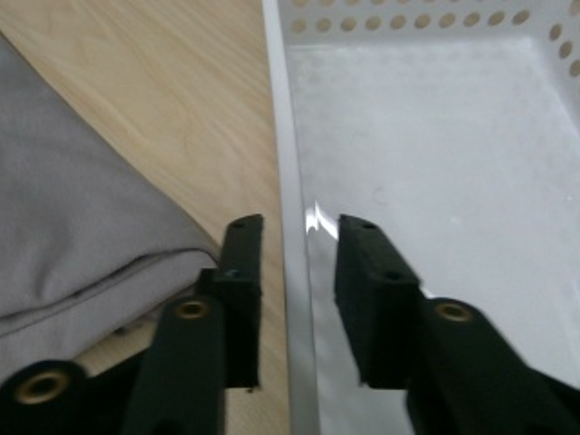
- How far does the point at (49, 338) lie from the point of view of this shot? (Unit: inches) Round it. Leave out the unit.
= 5
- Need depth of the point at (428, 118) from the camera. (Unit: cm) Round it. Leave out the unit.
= 22
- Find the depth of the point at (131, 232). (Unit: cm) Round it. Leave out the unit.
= 14
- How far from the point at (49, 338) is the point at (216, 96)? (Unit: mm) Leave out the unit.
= 144
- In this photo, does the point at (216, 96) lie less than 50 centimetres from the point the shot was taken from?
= yes
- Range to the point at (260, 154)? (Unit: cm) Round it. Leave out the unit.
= 20
